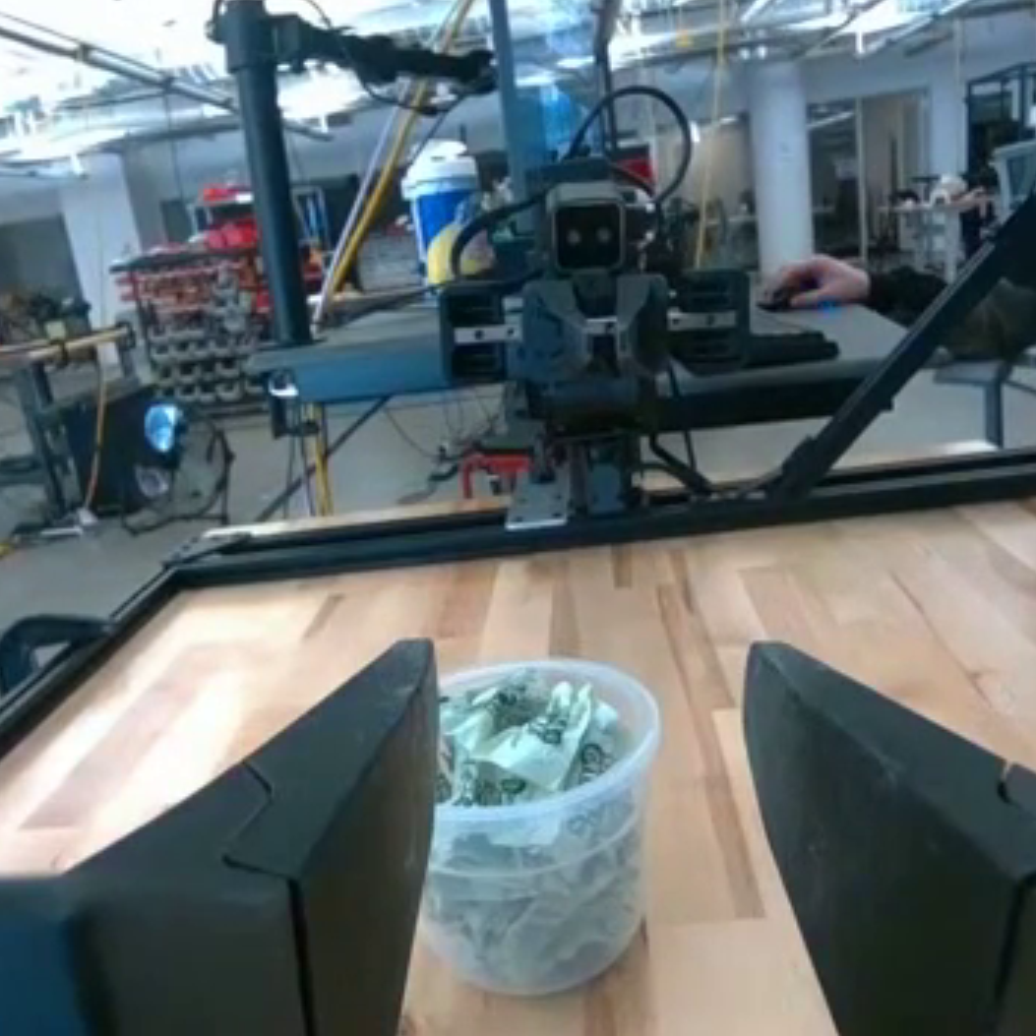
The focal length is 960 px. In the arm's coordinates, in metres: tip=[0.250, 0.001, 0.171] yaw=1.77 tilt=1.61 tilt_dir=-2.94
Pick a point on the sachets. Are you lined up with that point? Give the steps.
Sachets: pixel (529, 736)
Where the gripper would land if lowered vertically: below the picture
Error right in the picture: about -0.018 m
Error up in the picture: about 0.156 m
Picture right, in the arm's axes = (cos(yaw), sin(yaw)) = (cos(1.77), sin(1.77)) = (-0.198, 0.980)
Picture up, in the arm's axes = (-sin(yaw), cos(yaw)) = (-0.980, -0.198)
Move = error right * picture right + error up * picture up = -0.018 * (-0.198, 0.980) + 0.156 * (-0.980, -0.198) = (-0.149, -0.049) m
Target = tip + move = (0.250, 0.001) + (-0.149, -0.049) = (0.101, -0.048) m
Length of the move = sqrt((-0.149)^2 + (-0.049)^2) = 0.157 m
Lined up (within 0.02 m)? 0.157 >= 0.02, so no
